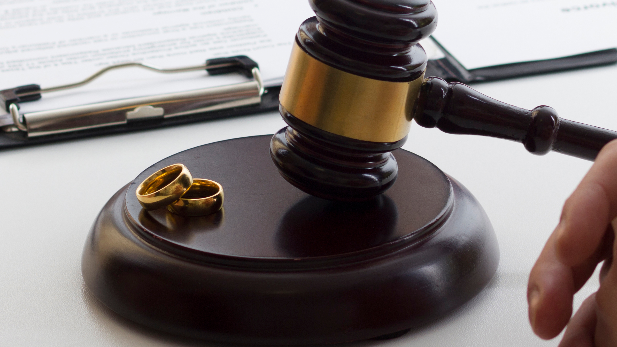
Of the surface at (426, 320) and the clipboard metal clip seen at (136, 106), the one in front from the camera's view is the surface at (426, 320).
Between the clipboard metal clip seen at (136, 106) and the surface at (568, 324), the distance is 15.3 centimetres.
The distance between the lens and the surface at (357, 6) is 47.7 centimetres.
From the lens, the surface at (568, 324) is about 47.1 centimetres away.
